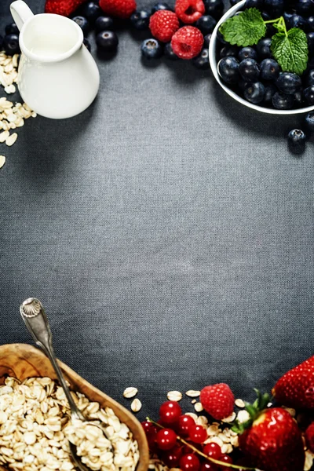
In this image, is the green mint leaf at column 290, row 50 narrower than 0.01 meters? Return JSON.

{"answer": false}

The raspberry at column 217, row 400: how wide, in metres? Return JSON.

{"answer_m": 0.020}

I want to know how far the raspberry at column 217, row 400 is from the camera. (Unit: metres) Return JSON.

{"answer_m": 0.597}

